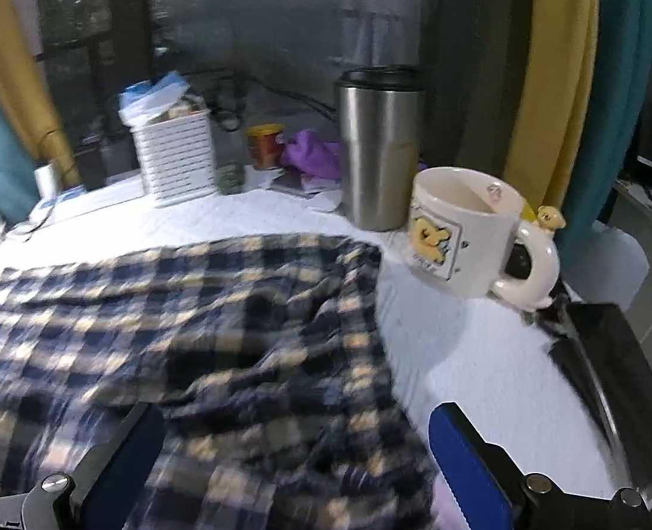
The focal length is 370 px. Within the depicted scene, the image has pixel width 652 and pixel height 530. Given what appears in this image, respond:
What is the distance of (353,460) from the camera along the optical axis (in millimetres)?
166

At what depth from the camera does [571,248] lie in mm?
663

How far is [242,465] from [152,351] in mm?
107

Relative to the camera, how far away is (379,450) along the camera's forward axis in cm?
16.8

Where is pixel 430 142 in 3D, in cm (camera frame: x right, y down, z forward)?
(20.3, -23.9, 65.6)

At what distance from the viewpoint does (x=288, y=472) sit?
159mm

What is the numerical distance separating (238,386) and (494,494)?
16.4 cm

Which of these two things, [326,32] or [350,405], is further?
[326,32]

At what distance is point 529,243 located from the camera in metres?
0.254

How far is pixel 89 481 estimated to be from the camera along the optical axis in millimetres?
56

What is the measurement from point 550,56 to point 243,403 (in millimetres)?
626

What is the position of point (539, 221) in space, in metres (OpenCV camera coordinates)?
(0.166, -0.038, 0.247)

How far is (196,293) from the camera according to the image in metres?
0.282

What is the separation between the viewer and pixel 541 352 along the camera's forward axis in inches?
9.73

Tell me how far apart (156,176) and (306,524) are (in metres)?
0.436

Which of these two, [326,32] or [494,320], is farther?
[326,32]

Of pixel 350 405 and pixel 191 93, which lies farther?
pixel 191 93

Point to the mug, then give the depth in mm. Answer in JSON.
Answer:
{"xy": [472, 232], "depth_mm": 266}
